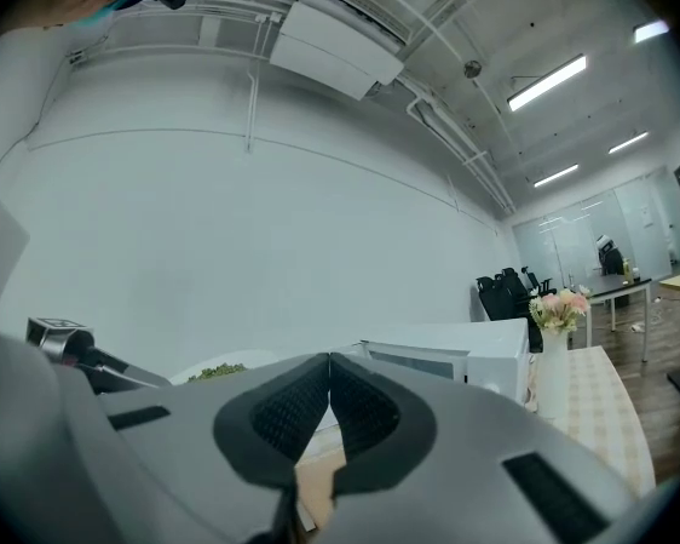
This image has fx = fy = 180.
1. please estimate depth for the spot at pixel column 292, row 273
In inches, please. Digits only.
33.3
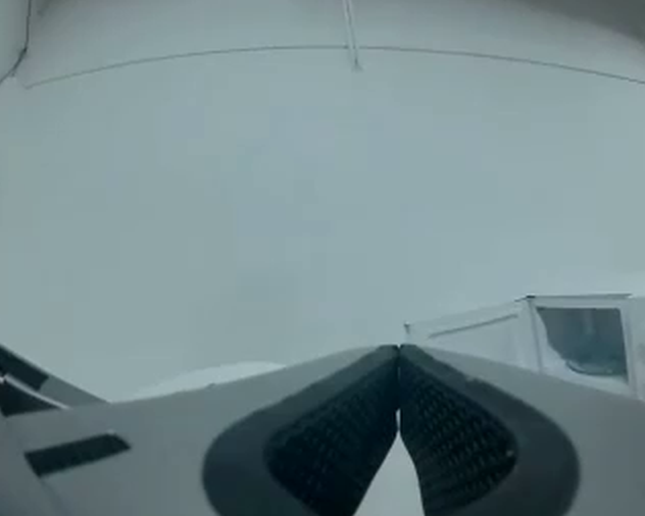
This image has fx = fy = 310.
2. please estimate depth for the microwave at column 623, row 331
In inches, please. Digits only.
16.9
